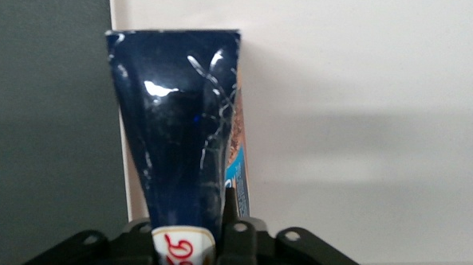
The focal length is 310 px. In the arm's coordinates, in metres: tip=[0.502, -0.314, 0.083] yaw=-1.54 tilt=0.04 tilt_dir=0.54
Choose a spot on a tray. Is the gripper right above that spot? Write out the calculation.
Tray: at (345, 64)
Where the gripper would land: (204, 161)
Gap right in the image: about 0.098 m
Gap up in the image: about 0.068 m
Image right, in the arm's axes = (cos(yaw), sin(yaw)) = (cos(-1.54), sin(-1.54)) = (0.031, -1.000)
Image up, in the arm's axes = (-sin(yaw), cos(yaw)) = (1.000, 0.031)
Move = gap right * image right + gap up * image up = 0.098 * (0.031, -1.000) + 0.068 * (1.000, 0.031) = (0.071, -0.096) m
Goal = tip + move = (0.502, -0.314) + (0.071, -0.096) = (0.573, -0.410) m
Distance to move = sqrt(0.071^2 + (-0.096)^2) = 0.119 m
Lined up (within 0.02 m)? 0.119 >= 0.02, so no
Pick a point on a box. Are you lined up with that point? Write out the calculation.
Box: at (241, 185)
Where the gripper would land: (204, 161)
Gap right in the image: about 0.024 m
Gap up in the image: about 0.003 m
Image right, in the arm's axes = (cos(yaw), sin(yaw)) = (cos(-1.54), sin(-1.54)) = (0.031, -1.000)
Image up, in the arm's axes = (-sin(yaw), cos(yaw)) = (1.000, 0.031)
Move = gap right * image right + gap up * image up = 0.024 * (0.031, -1.000) + 0.003 * (1.000, 0.031) = (0.004, -0.024) m
Goal = tip + move = (0.502, -0.314) + (0.004, -0.024) = (0.506, -0.338) m
Distance to move = sqrt(0.004^2 + (-0.024)^2) = 0.024 m
Lined up (within 0.02 m)? 0.024 >= 0.02, so no
